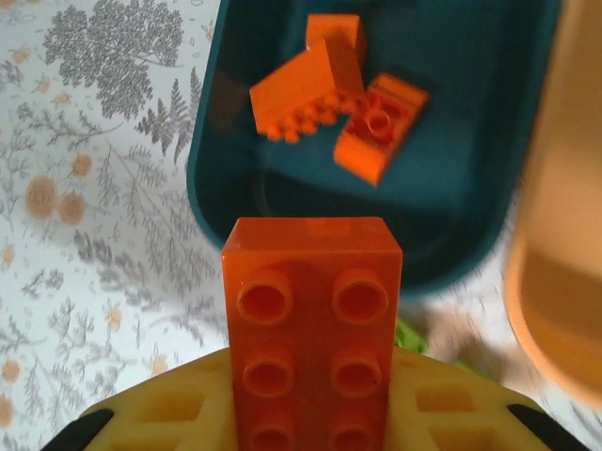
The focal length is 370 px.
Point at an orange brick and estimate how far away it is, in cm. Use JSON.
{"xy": [323, 25], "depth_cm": 22.0}
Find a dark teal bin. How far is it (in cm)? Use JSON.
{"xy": [477, 52], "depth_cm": 21.8}
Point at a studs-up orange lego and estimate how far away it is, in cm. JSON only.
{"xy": [312, 284], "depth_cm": 6.3}
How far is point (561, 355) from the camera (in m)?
0.168
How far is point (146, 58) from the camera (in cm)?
30.3
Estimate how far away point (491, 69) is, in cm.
21.4
